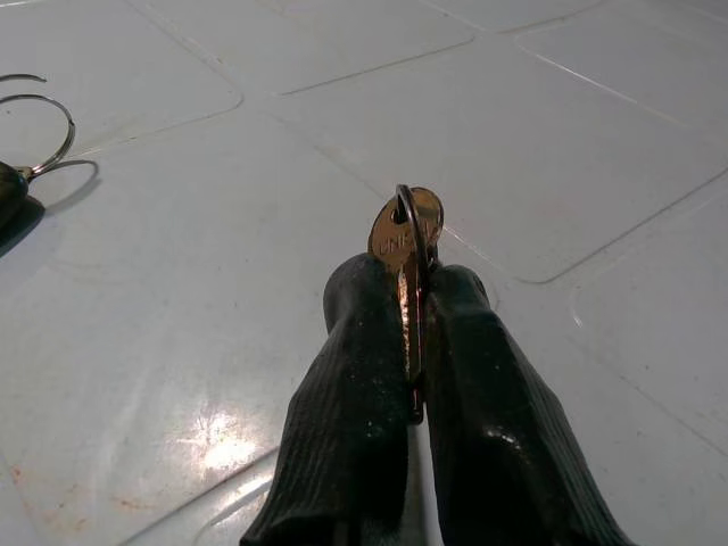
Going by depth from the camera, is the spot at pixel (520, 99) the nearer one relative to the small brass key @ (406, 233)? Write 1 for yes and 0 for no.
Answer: 0
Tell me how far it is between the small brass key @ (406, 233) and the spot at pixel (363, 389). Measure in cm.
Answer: 5.3 cm
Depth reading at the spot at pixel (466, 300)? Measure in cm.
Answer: 8.6 cm
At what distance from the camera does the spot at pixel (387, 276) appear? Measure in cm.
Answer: 9.8 cm
